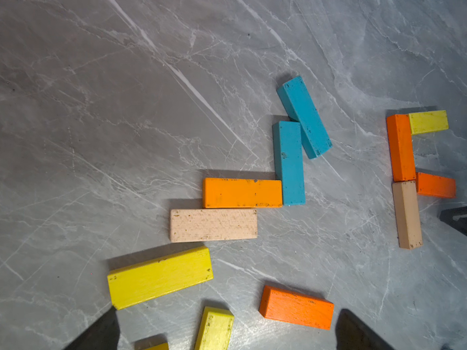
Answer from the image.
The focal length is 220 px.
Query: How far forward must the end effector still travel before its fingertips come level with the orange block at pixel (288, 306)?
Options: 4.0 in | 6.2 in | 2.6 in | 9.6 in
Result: 4.0 in
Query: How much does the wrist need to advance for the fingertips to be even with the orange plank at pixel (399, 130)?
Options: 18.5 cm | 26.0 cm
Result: 26.0 cm
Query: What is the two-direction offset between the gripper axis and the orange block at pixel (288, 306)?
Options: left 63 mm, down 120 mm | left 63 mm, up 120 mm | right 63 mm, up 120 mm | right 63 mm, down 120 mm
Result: right 63 mm, down 120 mm
